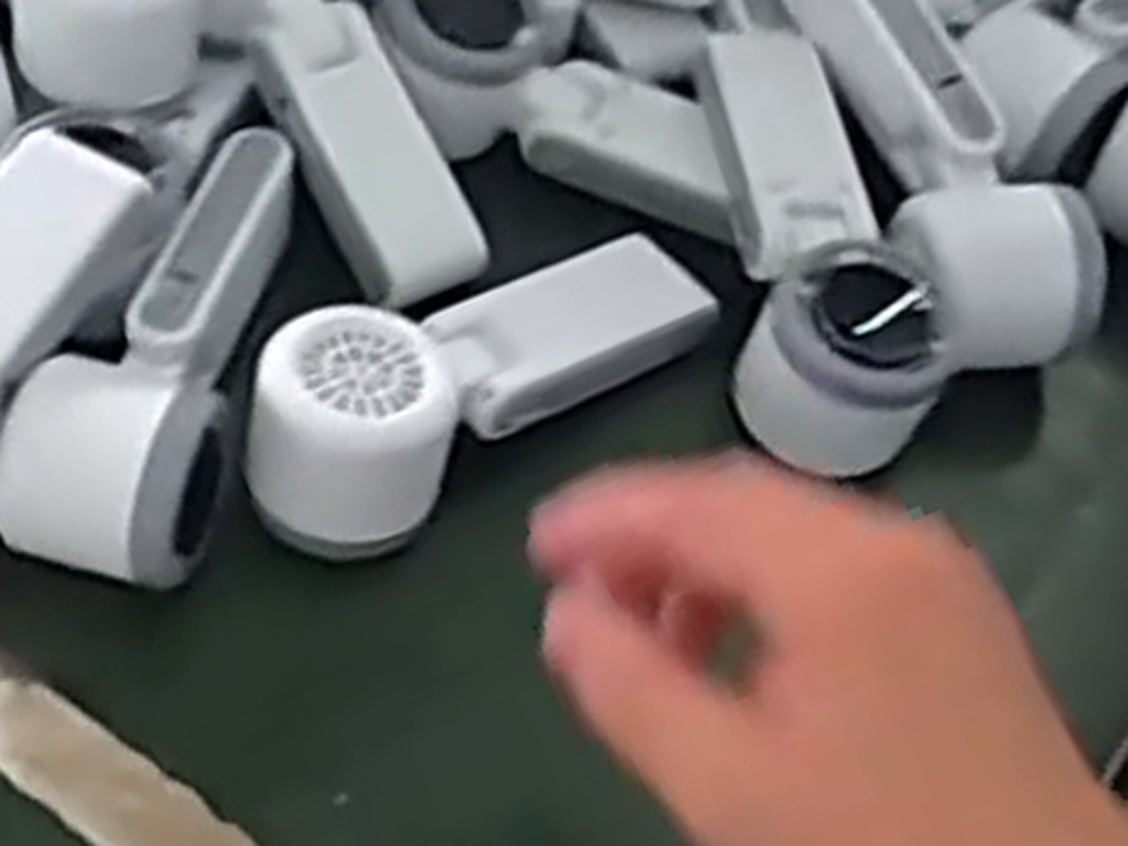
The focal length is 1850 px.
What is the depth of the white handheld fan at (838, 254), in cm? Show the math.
Opposite edges: (790, 33), (838, 481)
Physical span ~ 15.0 cm
Apparent span = sqrt((838 - 790)**2 + (481 - 33)**2) = 451 px
Depth = focal length * physical span / apparent span = 1850 * 15.0 / 451 = 61.5 cm
